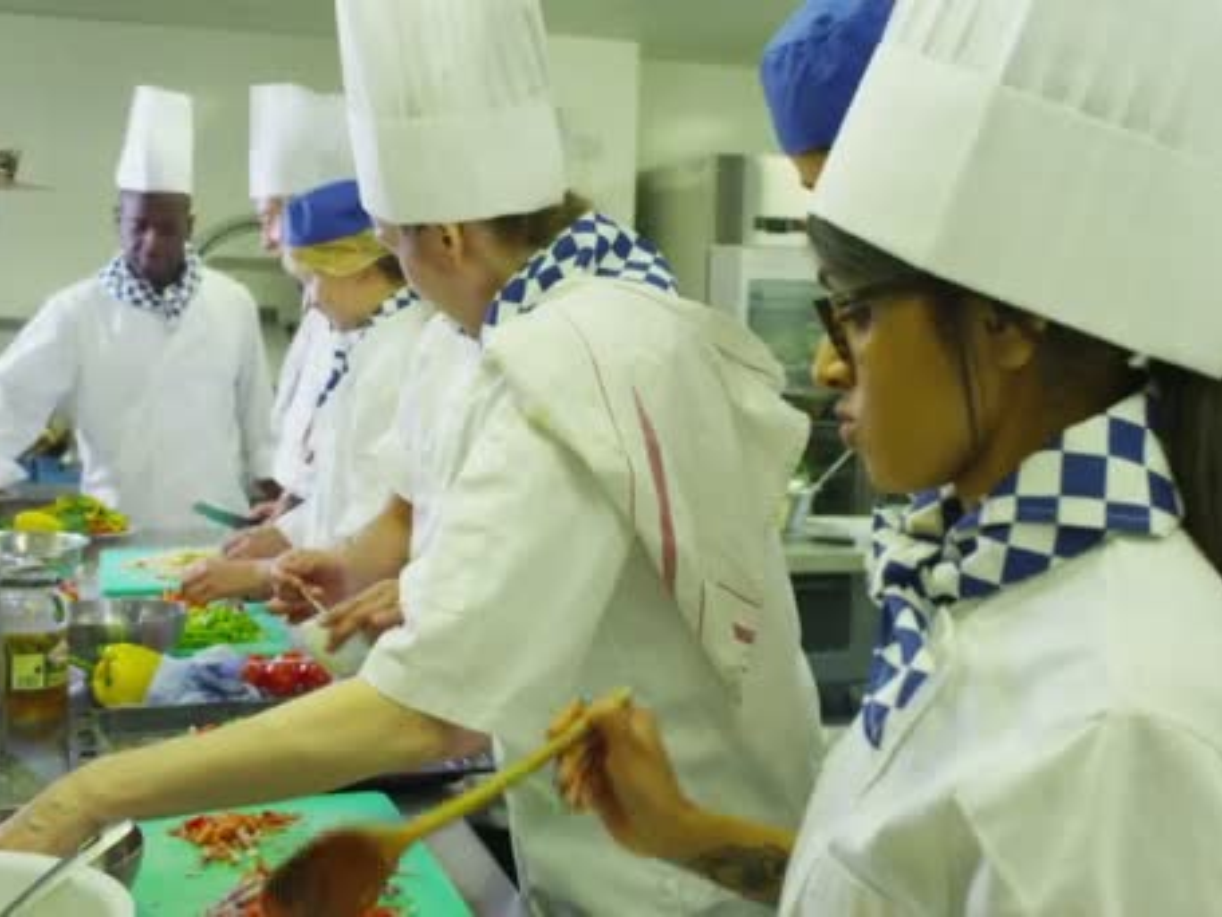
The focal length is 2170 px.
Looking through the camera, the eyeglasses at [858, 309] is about 1.91 m away.
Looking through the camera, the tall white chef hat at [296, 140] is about 4.63 m away.
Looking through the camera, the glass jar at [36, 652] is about 2.86 m away.
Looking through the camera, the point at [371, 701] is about 2.28 m away.
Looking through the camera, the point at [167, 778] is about 2.23 m away.
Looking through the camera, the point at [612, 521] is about 2.31 m away.
